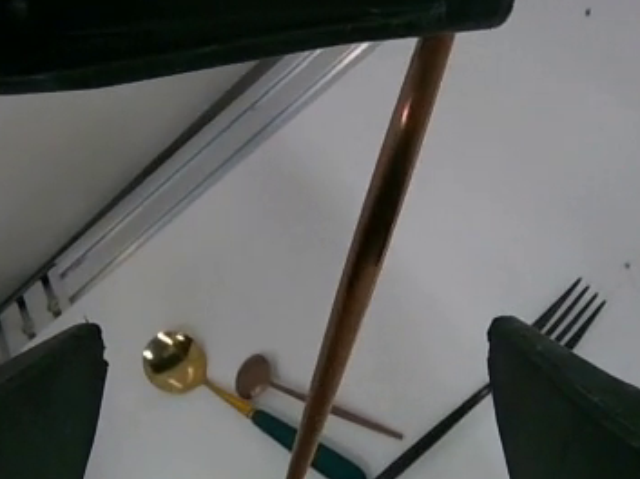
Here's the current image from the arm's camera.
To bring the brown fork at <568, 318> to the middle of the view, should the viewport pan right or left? right
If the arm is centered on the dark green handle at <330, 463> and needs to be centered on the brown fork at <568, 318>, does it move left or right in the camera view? right
